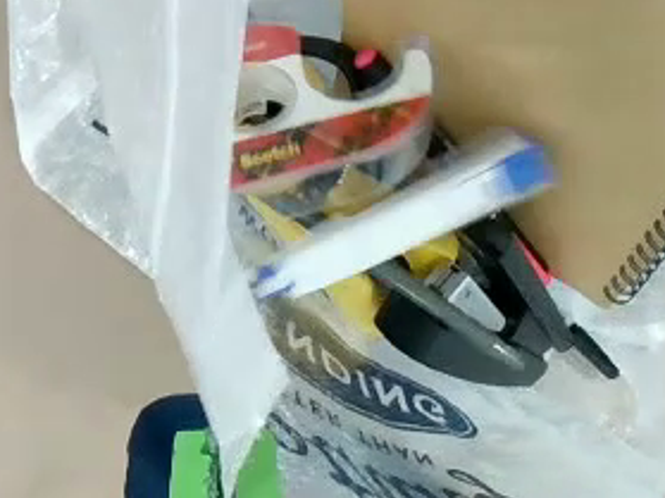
The 3D distance between pixel column 122, row 318 and pixel column 91, row 453 comes to 6.5 centimetres.
The distance between the lens and pixel column 122, row 318 is 35.8 centimetres.
A straight line from pixel column 17, row 432 to pixel column 27, row 184 would be 10.9 centimetres long.
From where the picture was taken, pixel column 91, row 453 is about 36.7 centimetres away.
The estimated depth of pixel column 86, row 251 from the camera is 34.6 centimetres.
